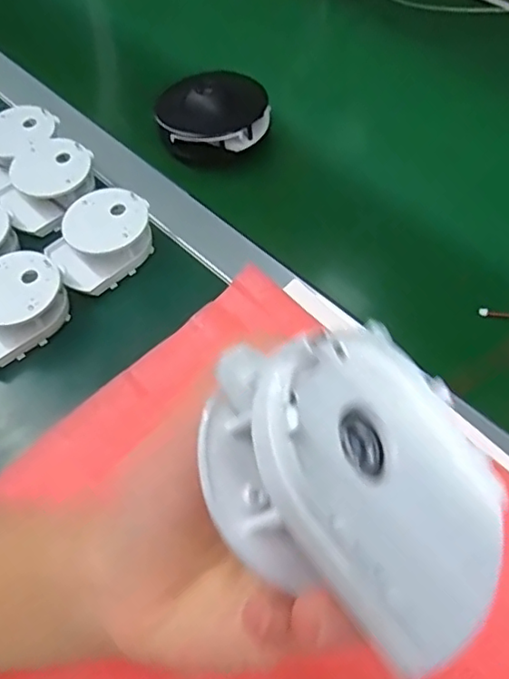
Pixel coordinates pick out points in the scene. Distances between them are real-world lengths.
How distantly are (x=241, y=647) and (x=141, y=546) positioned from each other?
0.04 metres

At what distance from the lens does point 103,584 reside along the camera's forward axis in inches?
6.87

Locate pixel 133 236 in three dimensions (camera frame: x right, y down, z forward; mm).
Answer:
(-88, -74, 434)

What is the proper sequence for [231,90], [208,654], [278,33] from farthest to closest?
[278,33], [231,90], [208,654]

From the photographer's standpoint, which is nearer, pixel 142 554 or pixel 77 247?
pixel 142 554

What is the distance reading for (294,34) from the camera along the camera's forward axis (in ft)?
3.13

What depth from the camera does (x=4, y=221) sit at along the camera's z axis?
1.503ft

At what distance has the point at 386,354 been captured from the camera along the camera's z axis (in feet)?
0.50

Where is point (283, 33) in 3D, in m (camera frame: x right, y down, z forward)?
(0.045, -0.480, 0.963)

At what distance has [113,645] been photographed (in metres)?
0.18

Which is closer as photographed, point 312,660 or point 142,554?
point 142,554

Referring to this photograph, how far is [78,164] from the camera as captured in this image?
1.567ft

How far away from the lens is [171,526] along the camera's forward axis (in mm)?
173

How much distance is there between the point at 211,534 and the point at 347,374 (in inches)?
2.62

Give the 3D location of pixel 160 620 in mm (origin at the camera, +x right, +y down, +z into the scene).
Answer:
(-28, 82, 170)

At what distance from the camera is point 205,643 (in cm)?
16.8

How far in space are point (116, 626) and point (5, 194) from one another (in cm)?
41.7

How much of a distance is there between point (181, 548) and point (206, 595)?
0.61 inches

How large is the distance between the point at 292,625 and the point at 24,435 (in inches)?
12.14

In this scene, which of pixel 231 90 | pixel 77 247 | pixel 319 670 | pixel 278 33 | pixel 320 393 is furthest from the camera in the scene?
pixel 278 33

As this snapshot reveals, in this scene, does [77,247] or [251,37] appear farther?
[251,37]

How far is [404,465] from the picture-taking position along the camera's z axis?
0.15m

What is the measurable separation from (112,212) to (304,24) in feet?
2.13
